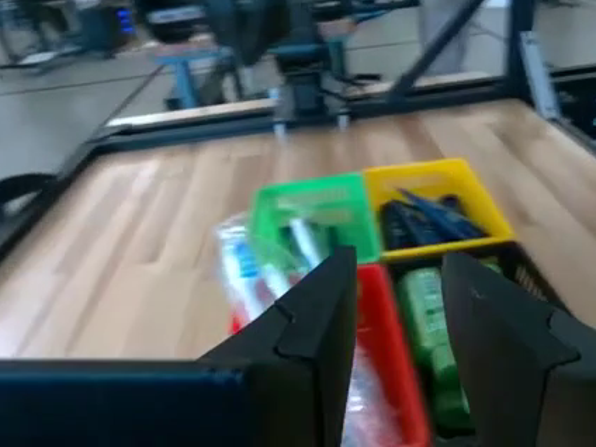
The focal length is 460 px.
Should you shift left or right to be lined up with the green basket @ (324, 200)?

left

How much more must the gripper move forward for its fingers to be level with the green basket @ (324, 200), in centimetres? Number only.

37.3

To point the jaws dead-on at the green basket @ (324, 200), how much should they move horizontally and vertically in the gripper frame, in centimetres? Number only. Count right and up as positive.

(-5.1, -11.8)

